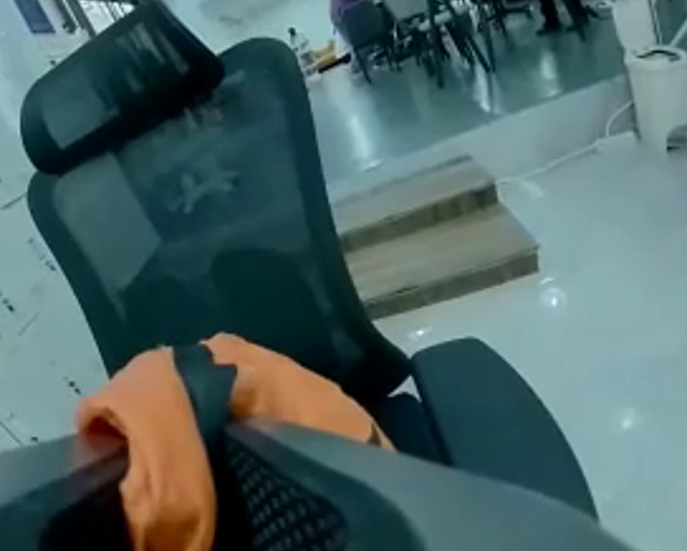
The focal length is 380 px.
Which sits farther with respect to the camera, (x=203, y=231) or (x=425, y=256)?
(x=425, y=256)

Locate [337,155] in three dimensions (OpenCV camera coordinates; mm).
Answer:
(-16, -676, 2146)

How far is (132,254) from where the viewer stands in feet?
1.736

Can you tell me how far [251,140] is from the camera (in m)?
0.497

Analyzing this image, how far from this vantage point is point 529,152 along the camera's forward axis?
1.767 m

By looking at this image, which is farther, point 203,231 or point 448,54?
point 448,54

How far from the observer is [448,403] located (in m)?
0.322

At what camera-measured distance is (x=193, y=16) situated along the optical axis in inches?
165.60

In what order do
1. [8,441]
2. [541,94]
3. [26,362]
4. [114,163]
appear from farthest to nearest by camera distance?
[541,94] → [26,362] → [8,441] → [114,163]

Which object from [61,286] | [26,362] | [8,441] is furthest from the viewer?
[61,286]

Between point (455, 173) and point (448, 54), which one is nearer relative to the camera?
point (455, 173)

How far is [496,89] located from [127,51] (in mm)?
2137

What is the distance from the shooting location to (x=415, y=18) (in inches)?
95.82

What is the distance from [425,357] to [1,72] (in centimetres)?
273.9

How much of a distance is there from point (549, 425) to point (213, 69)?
1.740ft

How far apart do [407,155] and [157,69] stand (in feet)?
4.845

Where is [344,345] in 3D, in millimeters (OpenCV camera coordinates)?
(4, 101, 570)

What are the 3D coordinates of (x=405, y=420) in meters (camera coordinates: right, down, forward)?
(0.092, 0.203, 0.551)

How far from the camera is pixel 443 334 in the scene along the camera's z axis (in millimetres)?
1236

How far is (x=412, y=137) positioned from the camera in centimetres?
194.0

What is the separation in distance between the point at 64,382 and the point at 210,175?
1.350 meters

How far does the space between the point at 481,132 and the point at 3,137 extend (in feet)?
7.051

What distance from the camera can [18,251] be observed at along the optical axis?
116.2cm
